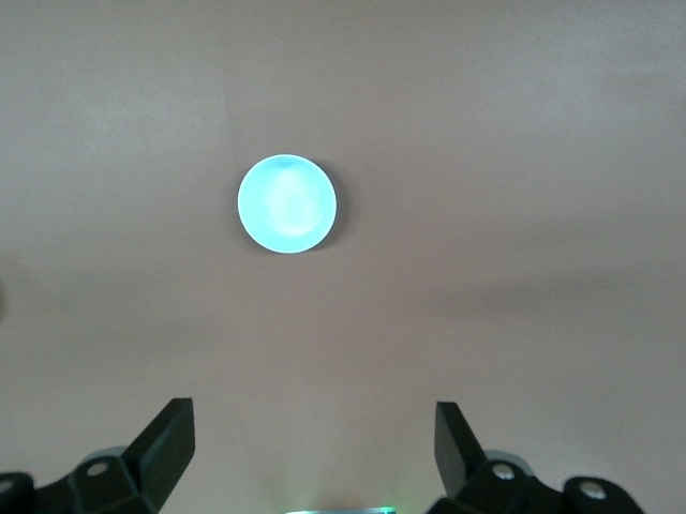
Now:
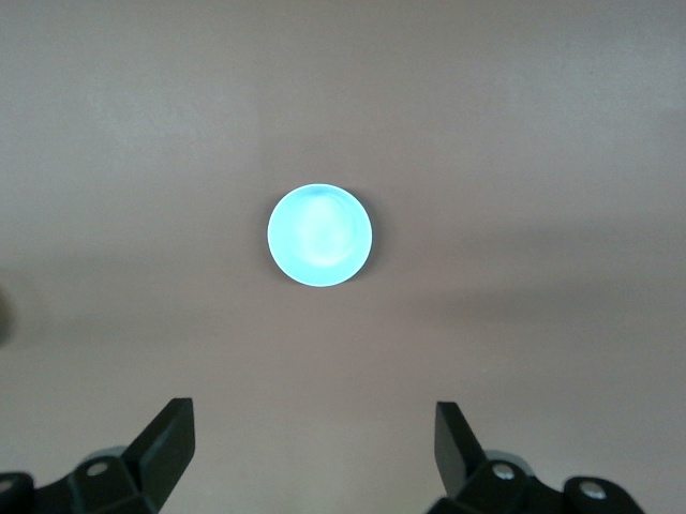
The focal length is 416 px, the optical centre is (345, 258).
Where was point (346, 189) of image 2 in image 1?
[310, 159]
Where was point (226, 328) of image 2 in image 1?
[205, 299]
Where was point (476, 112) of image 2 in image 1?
[430, 82]
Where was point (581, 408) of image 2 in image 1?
[548, 364]
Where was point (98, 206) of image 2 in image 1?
[77, 186]
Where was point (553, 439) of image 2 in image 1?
[523, 395]
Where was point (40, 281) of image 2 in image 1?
[26, 261]
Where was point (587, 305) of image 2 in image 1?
[548, 264]
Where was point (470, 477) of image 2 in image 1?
on the gripper
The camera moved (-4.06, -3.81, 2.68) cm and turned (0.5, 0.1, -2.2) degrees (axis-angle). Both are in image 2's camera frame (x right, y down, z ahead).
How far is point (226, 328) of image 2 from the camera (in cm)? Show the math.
Same point in image 1: (205, 299)
Lens distortion: small
With the camera's turn undone = (205, 299) rotated by (-0.5, -0.1, 2.2) degrees = (203, 297)
Disparity in y = 297 - 328 = -31 px
Pixels from centre = 297 - 258 = 39 px
Depth = (focal length * move down - pixels from centre * move ahead) / disparity = (416 * (-3.81) - 39 * 2.68) / (-31) = (-1584.96 - 104.52) / (-31) = -1689.48 / (-31) = 54.5 cm
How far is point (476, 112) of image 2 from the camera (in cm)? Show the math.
Same point in image 1: (430, 82)
Lens distortion: small
With the camera's turn undone = (430, 82) rotated by (-0.5, -0.1, 2.2) degrees = (436, 90)
Disparity in x = 436 - 476 = -40 px
Pixels from centre = 436 - 345 = 91 px
Depth = (focal length * move right - pixels from centre * move ahead) / disparity = (416 * (-4.06) - 91 * 2.68) / (-40) = (-1688.96 - 243.88) / (-40) = -1932.84 / (-40) = 48.3 cm
